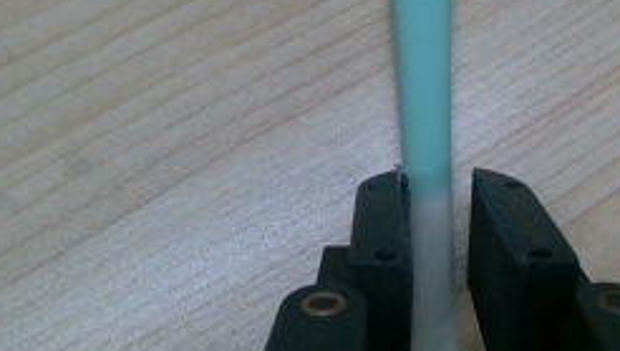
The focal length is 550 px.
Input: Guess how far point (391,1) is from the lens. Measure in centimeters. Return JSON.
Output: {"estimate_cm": 12.0}
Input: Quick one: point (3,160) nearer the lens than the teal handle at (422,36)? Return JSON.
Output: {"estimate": false}
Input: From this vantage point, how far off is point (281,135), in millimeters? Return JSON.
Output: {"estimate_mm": 118}
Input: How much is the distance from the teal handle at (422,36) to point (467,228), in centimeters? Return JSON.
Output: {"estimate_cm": 3.6}
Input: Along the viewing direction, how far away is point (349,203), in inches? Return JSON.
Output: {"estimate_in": 4.5}
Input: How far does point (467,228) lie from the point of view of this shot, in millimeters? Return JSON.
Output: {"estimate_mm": 94}
